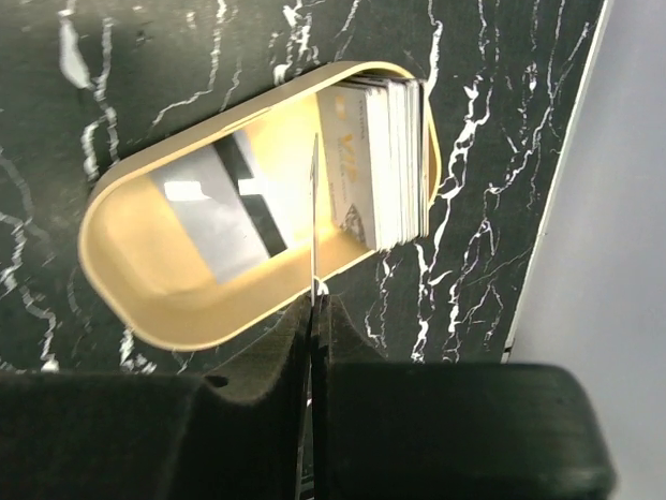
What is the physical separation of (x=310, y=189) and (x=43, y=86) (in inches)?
5.50

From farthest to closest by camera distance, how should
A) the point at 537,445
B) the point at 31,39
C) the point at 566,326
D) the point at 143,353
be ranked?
1. the point at 566,326
2. the point at 143,353
3. the point at 31,39
4. the point at 537,445

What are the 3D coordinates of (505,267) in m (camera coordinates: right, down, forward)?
(0.157, 0.016, 0.381)

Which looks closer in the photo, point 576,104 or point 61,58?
point 61,58

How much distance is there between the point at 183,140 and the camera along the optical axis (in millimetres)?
197

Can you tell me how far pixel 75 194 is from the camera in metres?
0.210

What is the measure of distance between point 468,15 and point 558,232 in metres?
0.223

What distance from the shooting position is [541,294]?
0.422 m

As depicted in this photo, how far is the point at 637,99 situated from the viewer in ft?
1.102

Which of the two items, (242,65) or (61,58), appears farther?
(242,65)

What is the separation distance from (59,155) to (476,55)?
0.828 feet

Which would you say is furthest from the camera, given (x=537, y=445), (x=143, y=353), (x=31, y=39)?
(x=143, y=353)

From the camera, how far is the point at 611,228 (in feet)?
1.204

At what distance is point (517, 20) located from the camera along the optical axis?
280 mm

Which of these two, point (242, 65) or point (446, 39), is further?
point (446, 39)

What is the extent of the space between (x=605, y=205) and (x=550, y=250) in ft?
0.198

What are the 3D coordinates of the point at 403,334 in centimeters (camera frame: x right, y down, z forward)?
(6.1, 7.2, 35.9)

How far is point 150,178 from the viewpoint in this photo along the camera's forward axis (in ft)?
0.715

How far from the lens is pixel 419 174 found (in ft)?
0.728

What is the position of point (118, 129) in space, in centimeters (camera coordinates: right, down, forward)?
(-10.5, -5.9, 20.7)

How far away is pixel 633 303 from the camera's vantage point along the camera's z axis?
359 millimetres

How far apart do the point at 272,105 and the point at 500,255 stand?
26.0cm

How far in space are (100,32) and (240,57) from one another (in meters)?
0.064
